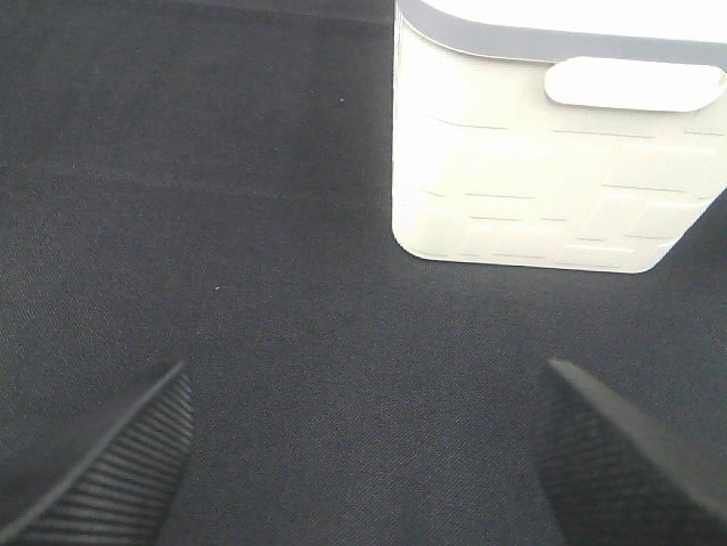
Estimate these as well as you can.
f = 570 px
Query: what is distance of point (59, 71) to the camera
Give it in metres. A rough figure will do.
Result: Its depth is about 0.49 metres.
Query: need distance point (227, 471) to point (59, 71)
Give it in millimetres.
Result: It's about 386 millimetres.
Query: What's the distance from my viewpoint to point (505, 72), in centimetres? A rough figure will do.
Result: 27 centimetres or so.
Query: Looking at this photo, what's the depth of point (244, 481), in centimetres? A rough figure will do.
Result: It's about 31 centimetres away.
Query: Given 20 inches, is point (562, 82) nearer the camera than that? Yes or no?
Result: Yes
